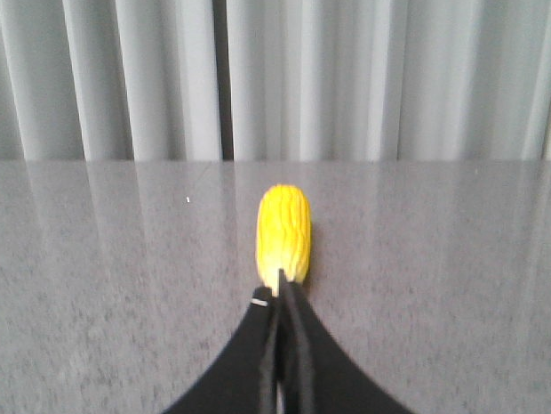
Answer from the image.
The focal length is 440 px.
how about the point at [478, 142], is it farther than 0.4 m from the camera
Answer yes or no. yes
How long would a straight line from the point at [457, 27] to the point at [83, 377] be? 0.679 m
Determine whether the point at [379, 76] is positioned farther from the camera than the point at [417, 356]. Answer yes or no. yes
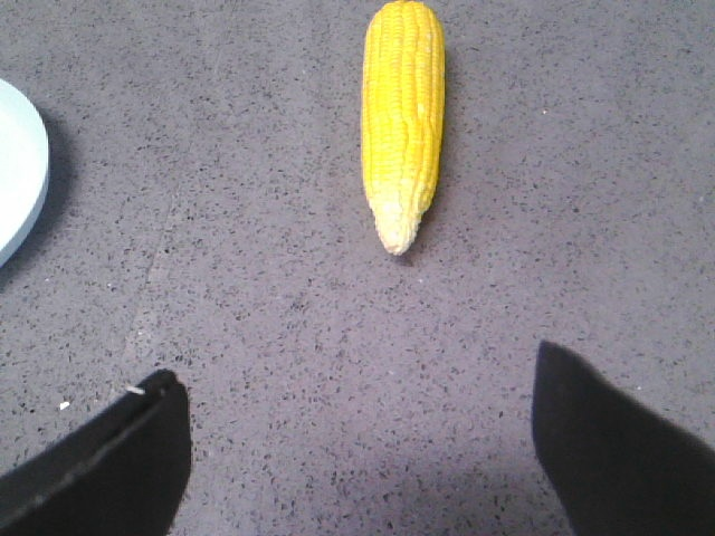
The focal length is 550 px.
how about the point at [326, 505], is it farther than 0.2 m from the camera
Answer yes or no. yes
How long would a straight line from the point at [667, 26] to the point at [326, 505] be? 0.408 m
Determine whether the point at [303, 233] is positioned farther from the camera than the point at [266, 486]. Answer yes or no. yes
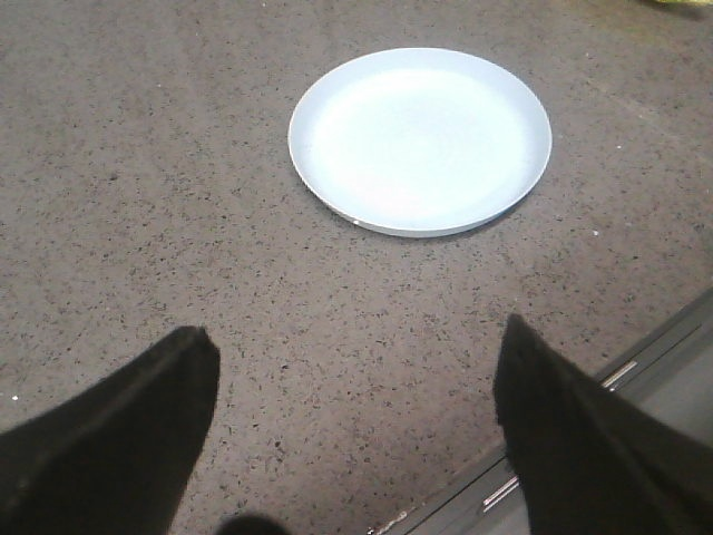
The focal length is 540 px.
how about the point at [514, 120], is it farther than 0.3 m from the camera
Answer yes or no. yes
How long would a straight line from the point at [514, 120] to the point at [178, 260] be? 0.256 m
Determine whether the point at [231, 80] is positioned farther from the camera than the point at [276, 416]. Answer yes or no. yes
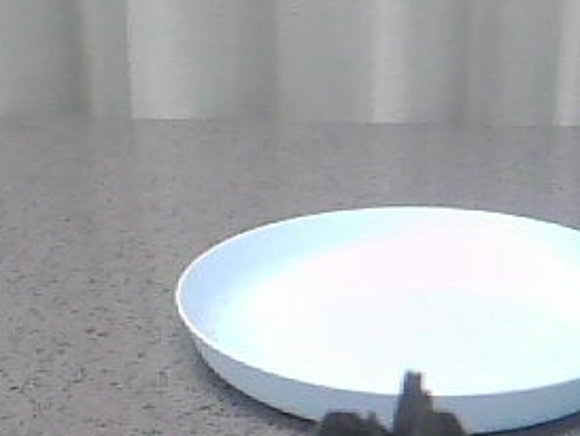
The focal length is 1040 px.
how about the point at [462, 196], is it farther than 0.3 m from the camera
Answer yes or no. yes
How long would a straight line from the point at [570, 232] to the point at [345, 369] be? 0.136 m
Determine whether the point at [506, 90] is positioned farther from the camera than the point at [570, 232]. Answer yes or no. yes
